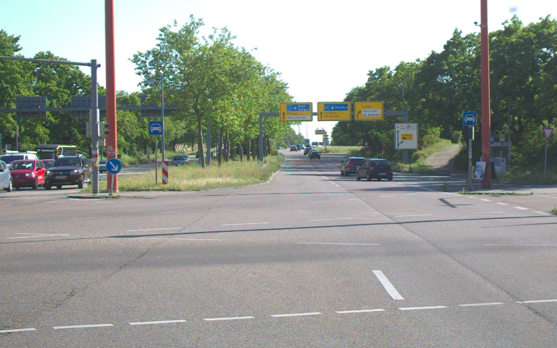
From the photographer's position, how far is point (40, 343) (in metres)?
9.71

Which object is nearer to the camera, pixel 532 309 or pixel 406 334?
pixel 406 334

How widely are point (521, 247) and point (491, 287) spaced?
20.3ft

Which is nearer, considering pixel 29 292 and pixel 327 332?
pixel 327 332

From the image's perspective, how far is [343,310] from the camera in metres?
11.9

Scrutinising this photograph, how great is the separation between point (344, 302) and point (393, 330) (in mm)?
2038

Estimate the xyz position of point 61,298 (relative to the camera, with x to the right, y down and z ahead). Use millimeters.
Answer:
(-2368, 1350, 12643)

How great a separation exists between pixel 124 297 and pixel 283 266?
388 cm

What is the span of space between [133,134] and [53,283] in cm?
2982

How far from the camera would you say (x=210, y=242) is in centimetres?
2037

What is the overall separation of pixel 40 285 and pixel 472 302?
5124 mm

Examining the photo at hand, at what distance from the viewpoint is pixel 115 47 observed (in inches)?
1881

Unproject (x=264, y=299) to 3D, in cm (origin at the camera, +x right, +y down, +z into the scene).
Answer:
(-15, 134, 1251)

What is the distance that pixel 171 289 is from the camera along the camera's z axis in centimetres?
1345

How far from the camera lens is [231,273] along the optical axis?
49.6 ft

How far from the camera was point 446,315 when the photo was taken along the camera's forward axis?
11453 mm

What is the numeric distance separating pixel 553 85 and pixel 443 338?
67.4 m

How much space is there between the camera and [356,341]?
9827mm

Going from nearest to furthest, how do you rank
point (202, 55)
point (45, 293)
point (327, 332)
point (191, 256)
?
point (327, 332) → point (45, 293) → point (191, 256) → point (202, 55)

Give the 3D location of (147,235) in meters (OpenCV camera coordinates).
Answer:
(-2.50, 1.16, 22.14)

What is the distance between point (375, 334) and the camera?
10.3 meters

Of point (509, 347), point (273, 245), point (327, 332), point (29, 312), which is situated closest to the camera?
point (509, 347)

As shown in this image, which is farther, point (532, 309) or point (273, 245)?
point (273, 245)
